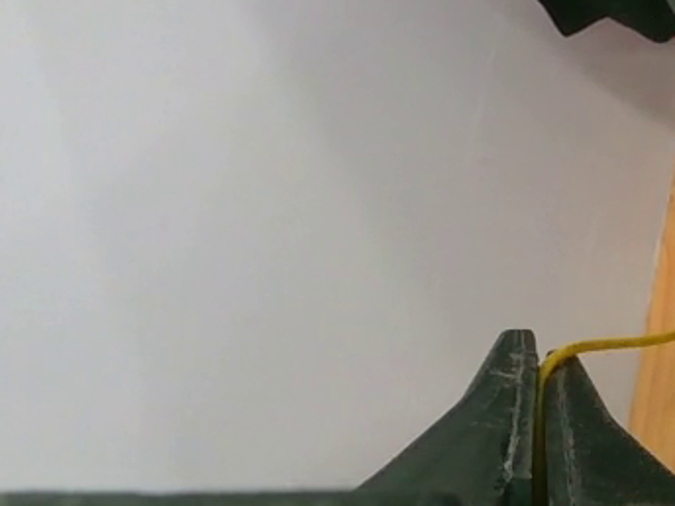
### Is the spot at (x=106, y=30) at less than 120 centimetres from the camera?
yep

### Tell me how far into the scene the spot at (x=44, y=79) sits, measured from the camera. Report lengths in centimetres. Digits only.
72.3

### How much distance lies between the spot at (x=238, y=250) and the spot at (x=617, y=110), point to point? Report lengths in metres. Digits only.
0.414

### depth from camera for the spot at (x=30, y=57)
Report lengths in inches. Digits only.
28.4

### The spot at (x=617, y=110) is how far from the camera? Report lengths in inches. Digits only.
33.8

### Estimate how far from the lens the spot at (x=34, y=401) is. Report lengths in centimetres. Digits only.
69.8

